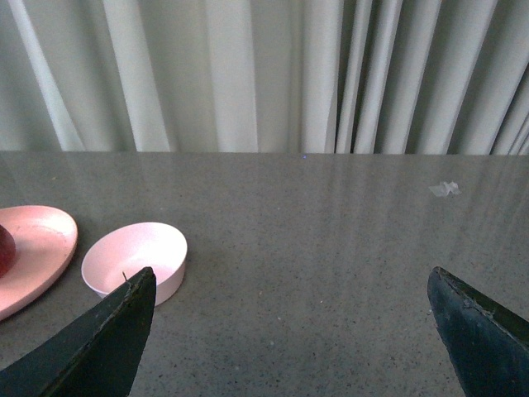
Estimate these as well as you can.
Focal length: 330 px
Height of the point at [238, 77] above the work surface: 168 mm
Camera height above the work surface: 302 mm
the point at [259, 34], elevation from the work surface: 243 mm
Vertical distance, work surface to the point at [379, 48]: 220 mm
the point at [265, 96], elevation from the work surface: 132 mm
